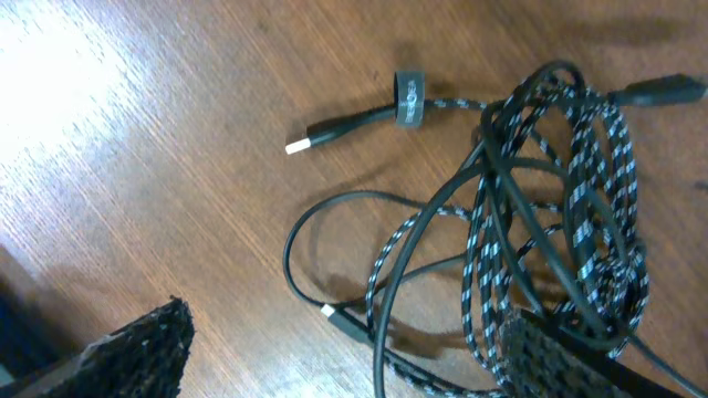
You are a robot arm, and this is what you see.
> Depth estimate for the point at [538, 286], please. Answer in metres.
The depth is 0.206 metres.
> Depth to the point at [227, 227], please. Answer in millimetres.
Its depth is about 208 millimetres.
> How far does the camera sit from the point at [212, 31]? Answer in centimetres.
About 18.9 centimetres from the camera.
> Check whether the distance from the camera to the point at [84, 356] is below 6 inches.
yes
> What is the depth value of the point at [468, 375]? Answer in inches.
Depth: 8.6 inches.
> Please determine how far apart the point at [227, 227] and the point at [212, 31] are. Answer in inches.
Roughly 4.2 inches in a straight line.
